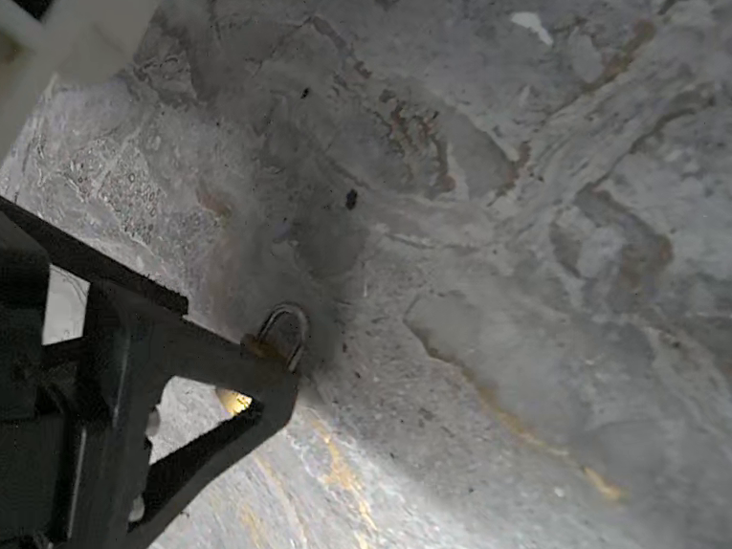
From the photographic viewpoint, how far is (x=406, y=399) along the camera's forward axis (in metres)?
0.20

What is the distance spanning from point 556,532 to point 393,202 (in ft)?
0.32

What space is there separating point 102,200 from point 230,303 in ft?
0.36

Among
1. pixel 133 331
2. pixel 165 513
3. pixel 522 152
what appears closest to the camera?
pixel 133 331

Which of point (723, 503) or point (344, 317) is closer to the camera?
point (723, 503)

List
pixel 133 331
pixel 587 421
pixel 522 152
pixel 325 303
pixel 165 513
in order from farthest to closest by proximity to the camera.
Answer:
pixel 325 303 > pixel 522 152 > pixel 587 421 > pixel 165 513 > pixel 133 331

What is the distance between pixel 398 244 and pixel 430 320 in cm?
2.5

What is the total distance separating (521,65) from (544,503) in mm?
107

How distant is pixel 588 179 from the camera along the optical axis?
0.19 meters

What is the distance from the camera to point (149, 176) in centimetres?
29.0

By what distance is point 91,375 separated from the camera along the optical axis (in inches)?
4.90

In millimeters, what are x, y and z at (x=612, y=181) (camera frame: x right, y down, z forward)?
(53, -19, 184)

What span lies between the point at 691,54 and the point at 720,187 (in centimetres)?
3.0

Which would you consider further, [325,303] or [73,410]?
[325,303]

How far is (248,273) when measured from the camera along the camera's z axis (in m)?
0.24

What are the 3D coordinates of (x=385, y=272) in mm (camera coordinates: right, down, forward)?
(4, 0, 213)

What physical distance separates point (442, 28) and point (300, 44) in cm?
5.5

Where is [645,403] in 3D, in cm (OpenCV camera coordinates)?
(5.8, 2.8, 17.0)

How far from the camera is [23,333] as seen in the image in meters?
0.11

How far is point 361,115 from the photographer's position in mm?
229

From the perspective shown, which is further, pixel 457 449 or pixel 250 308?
pixel 250 308

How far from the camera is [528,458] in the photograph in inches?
7.07

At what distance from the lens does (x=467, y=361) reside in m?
0.19
